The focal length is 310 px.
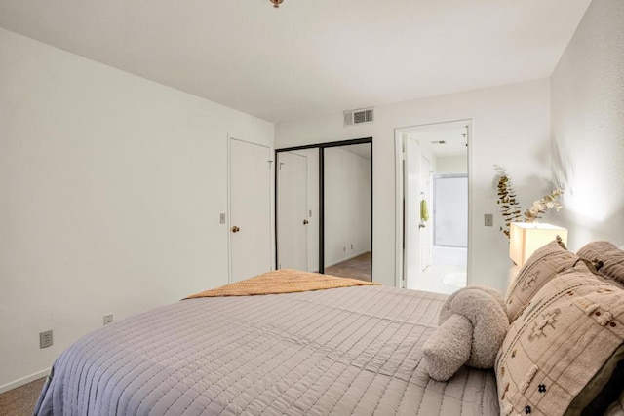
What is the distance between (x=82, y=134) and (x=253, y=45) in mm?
1538

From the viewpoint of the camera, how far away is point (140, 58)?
244cm

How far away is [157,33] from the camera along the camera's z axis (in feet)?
6.79

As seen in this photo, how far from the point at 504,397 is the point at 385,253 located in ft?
9.38

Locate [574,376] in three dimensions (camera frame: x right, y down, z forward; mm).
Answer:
(547, 351, 636)

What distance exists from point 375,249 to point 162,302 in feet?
7.79

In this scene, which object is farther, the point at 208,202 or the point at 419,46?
the point at 208,202

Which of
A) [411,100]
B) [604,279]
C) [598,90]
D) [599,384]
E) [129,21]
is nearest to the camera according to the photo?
[599,384]

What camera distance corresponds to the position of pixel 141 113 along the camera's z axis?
283 centimetres

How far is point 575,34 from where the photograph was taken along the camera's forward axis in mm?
2047

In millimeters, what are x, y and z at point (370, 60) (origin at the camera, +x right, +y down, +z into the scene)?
(473, -1200, 2490)

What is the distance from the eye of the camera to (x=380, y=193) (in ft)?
12.0

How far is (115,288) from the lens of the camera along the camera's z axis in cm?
262

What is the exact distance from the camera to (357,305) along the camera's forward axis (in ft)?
5.92

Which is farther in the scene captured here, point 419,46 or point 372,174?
point 372,174

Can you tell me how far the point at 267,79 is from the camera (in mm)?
2859

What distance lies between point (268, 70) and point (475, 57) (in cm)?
170

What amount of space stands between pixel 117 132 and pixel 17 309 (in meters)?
1.50

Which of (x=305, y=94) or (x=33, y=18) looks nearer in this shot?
(x=33, y=18)

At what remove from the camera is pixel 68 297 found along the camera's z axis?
2.35m

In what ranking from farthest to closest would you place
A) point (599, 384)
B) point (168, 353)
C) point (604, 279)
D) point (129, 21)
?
1. point (129, 21)
2. point (168, 353)
3. point (604, 279)
4. point (599, 384)

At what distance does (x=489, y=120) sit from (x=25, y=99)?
12.7 ft

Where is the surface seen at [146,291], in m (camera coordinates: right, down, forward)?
(-1.54, 0.78, 2.84)
